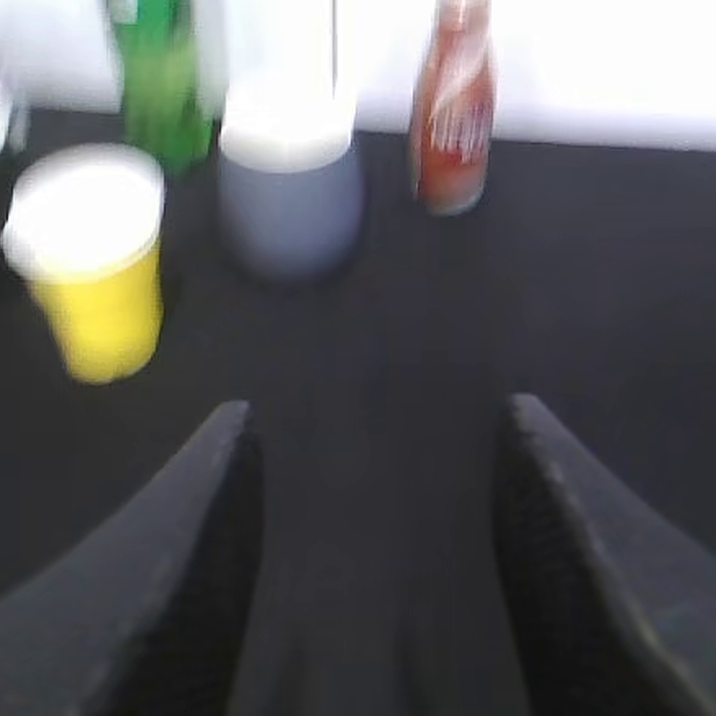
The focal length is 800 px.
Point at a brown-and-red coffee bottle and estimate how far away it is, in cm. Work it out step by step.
Location: (454, 102)
Edges: (418, 82), (493, 90)
Size in pixels = √((493 - 418)² + (90 - 82)²) = 75 px
Physical size ≈ 4.8 cm
Depth = focal length × physical size / size in pixels = 800 × 4.8 / 75 = 51.2 cm
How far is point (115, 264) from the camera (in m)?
0.346
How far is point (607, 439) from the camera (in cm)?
35.8
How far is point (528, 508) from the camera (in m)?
0.098
